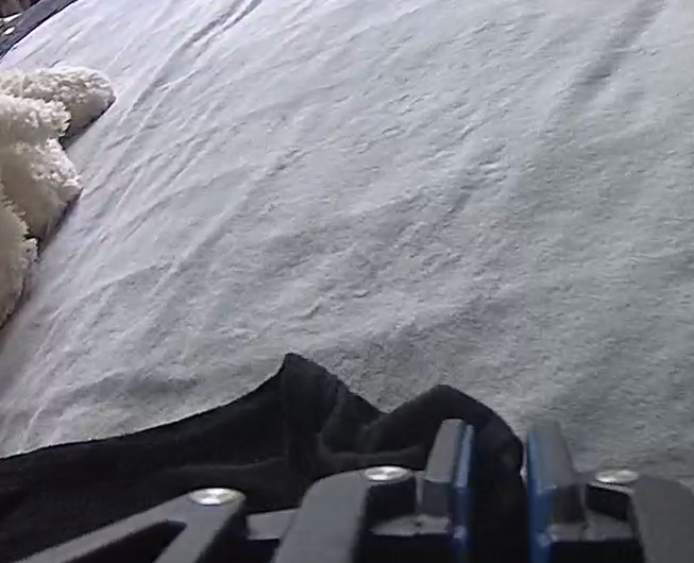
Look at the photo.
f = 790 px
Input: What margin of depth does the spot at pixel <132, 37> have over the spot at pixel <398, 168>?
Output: With the spot at pixel <398, 168> set to zero depth, the spot at pixel <132, 37> sits at 42.2 cm.
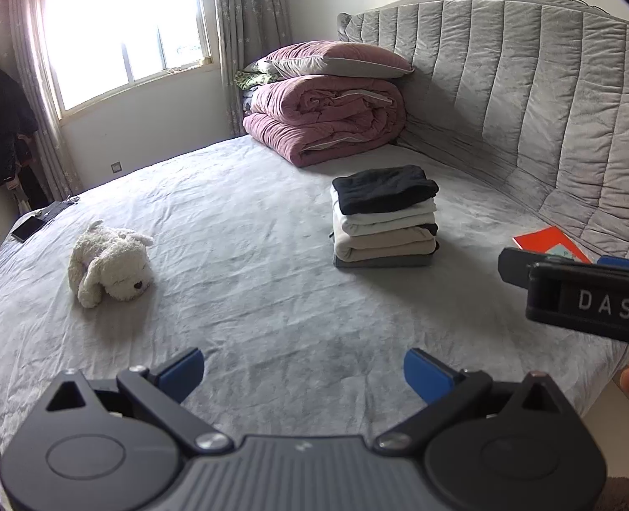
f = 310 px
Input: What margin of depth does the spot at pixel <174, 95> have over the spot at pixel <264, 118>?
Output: With the spot at pixel <264, 118> set to zero depth, the spot at pixel <174, 95> sits at 85.2 cm.
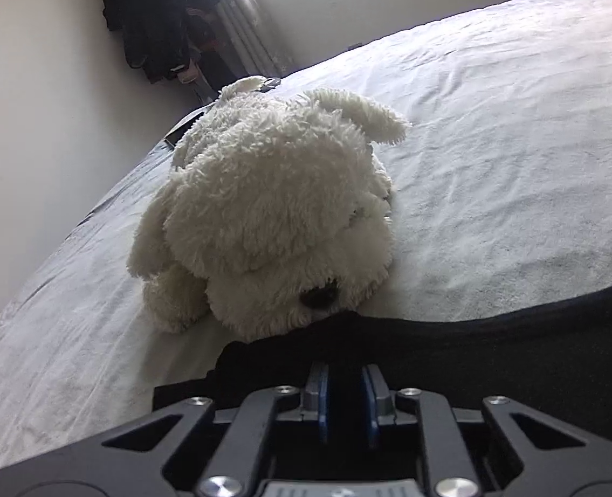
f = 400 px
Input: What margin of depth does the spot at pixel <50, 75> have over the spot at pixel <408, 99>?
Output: With the spot at pixel <408, 99> set to zero depth, the spot at pixel <50, 75> sits at 105.5 cm.
